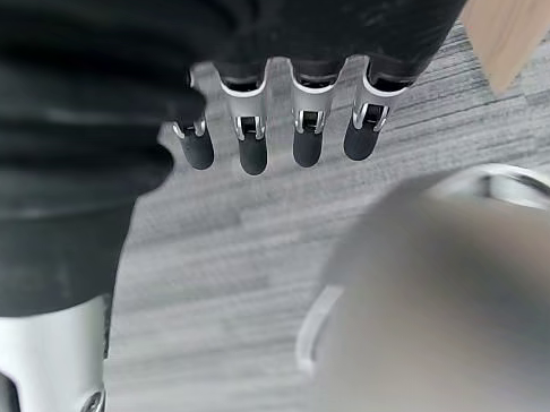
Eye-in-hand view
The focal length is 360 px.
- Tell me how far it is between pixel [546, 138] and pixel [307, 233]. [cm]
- 38.6 cm
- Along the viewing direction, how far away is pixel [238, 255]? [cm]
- 67.3 cm
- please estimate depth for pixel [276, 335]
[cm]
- 64.3 cm
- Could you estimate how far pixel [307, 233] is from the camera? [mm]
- 654 mm
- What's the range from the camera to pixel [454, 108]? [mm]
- 633 mm
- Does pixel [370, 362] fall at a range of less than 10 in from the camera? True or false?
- true
